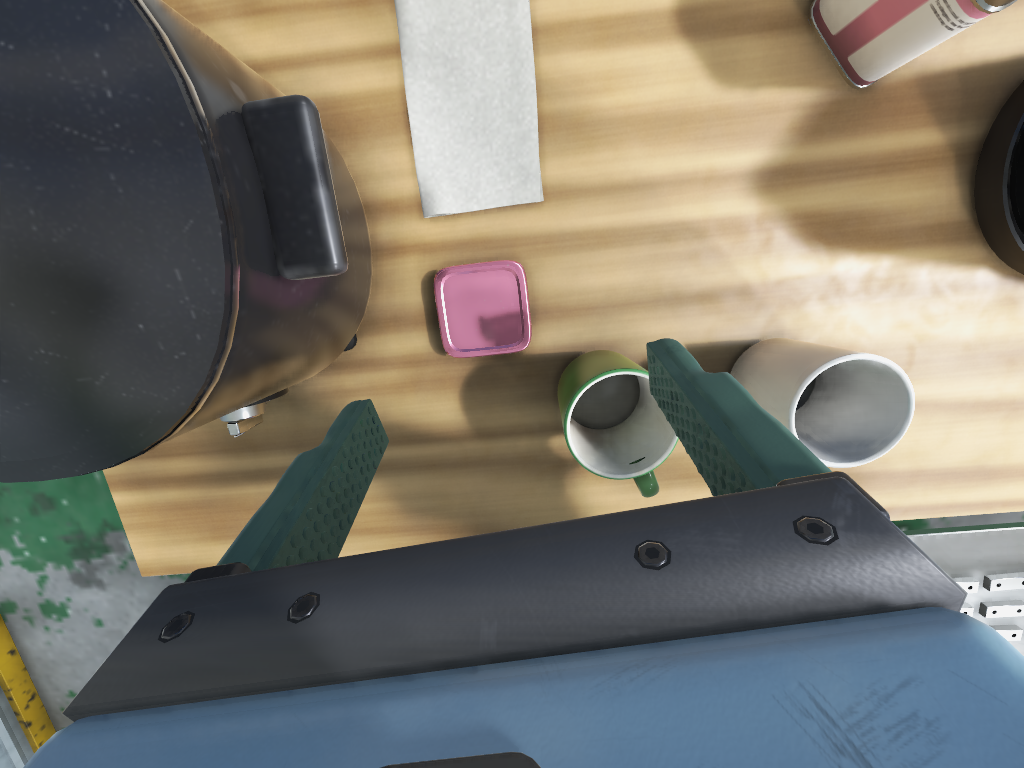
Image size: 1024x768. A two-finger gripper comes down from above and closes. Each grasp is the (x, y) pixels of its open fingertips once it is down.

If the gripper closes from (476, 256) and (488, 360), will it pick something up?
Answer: Yes

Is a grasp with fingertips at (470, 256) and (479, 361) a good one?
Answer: Yes

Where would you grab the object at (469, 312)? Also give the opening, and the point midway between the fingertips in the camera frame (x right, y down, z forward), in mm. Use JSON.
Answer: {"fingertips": [[432, 315], [536, 303]], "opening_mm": 90, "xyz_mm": [-24, -64, 359]}

